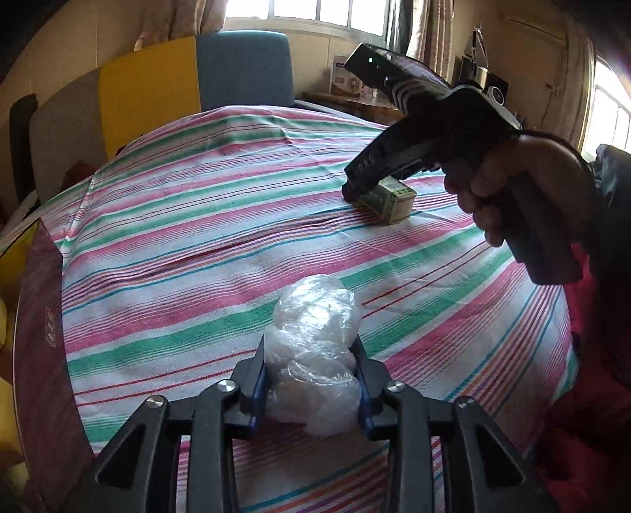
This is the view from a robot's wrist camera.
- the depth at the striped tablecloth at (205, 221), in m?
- ~0.203 meters
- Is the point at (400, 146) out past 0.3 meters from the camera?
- no
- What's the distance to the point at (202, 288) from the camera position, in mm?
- ~150 millimeters
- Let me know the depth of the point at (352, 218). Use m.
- ~0.219 meters
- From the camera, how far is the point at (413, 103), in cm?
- ~11.0 centimeters
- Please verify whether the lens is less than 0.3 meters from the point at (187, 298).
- yes
